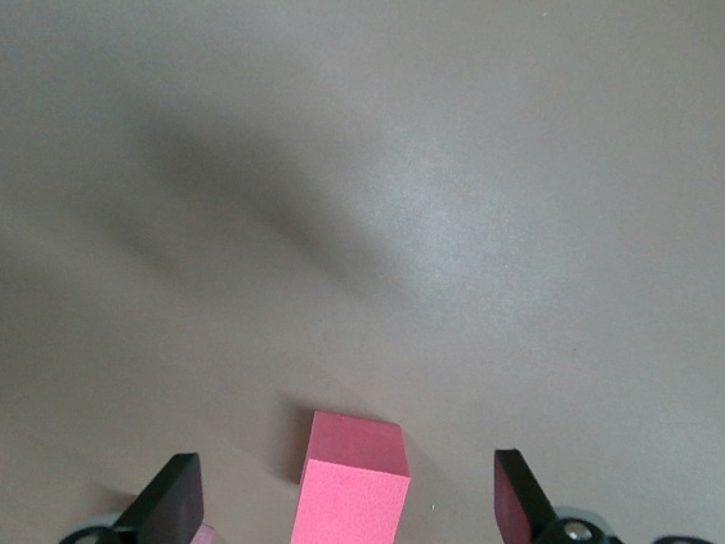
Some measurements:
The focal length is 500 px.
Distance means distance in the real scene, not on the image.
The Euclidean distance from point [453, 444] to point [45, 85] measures 34 centimetres.
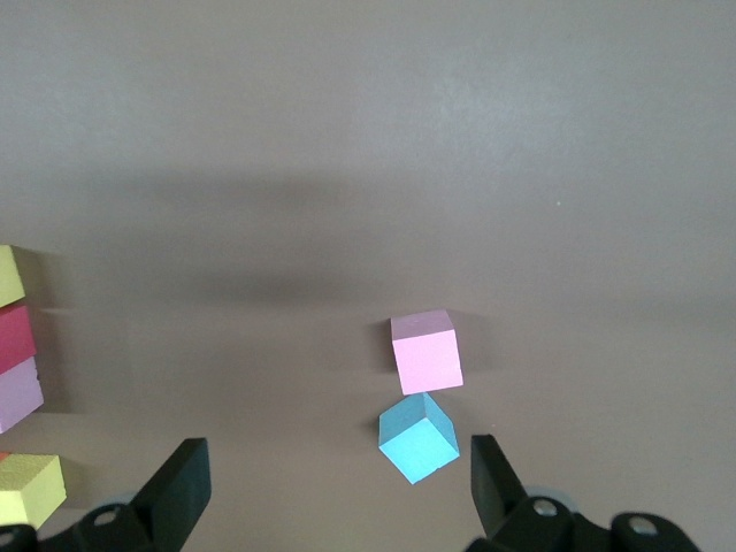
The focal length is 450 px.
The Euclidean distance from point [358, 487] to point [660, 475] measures 36 centimetres.
